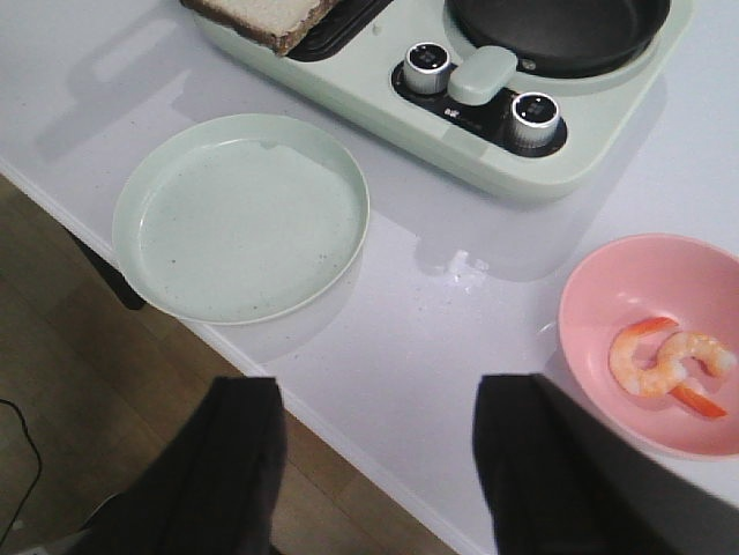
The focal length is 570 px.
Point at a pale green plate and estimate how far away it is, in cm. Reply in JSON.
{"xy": [239, 220], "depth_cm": 42.9}
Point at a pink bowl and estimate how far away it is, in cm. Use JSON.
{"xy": [637, 278], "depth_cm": 36.2}
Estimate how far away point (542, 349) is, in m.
0.38
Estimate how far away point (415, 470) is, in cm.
34.4
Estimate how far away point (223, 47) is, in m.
0.49
